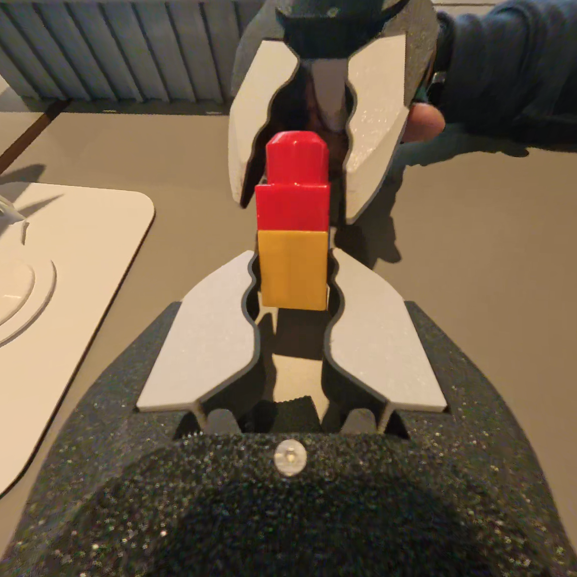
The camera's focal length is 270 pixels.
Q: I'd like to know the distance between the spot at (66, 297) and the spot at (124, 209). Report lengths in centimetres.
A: That's roughly 8.5 centimetres.
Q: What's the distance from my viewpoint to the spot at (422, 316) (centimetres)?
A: About 8.6 centimetres from the camera.
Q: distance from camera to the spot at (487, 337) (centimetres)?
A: I'd say 17.2 centimetres.
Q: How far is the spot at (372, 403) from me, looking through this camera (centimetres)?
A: Roughly 6.4 centimetres from the viewpoint.
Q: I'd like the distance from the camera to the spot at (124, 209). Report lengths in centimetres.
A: Its depth is about 23.1 centimetres.
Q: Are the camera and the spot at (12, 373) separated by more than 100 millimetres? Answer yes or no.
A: Yes.
